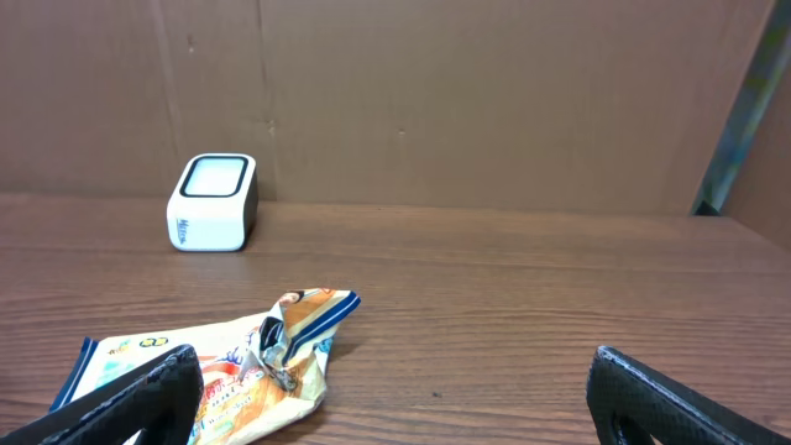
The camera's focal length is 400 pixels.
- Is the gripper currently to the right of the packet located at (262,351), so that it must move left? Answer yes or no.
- yes
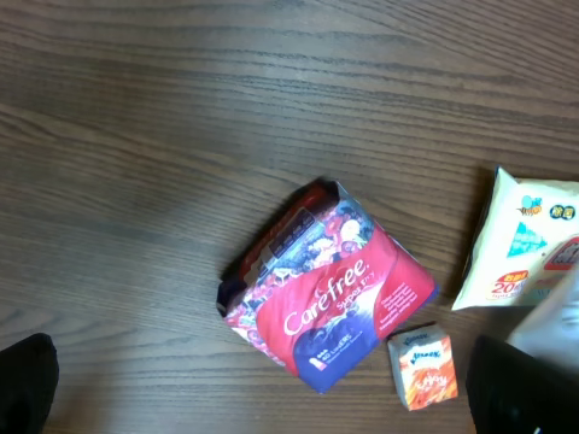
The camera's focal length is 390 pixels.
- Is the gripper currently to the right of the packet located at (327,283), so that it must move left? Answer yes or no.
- no
